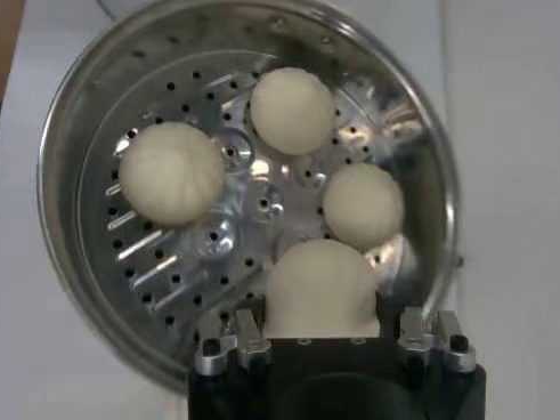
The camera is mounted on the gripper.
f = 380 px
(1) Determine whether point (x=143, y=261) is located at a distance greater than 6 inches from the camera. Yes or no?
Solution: Yes.
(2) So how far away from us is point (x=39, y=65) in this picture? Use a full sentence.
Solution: Point (x=39, y=65) has a depth from the camera of 17.7 inches.
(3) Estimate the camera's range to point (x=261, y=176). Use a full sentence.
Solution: The depth at point (x=261, y=176) is 12.5 inches.
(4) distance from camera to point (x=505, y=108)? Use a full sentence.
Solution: Seen from the camera, point (x=505, y=108) lies at a depth of 19.9 inches.
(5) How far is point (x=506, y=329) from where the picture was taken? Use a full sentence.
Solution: From the viewpoint of this photo, point (x=506, y=329) is 17.9 inches away.
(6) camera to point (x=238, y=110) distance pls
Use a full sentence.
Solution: From the viewpoint of this photo, point (x=238, y=110) is 13.2 inches away.
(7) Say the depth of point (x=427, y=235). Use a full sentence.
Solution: Point (x=427, y=235) is at a depth of 12.1 inches.
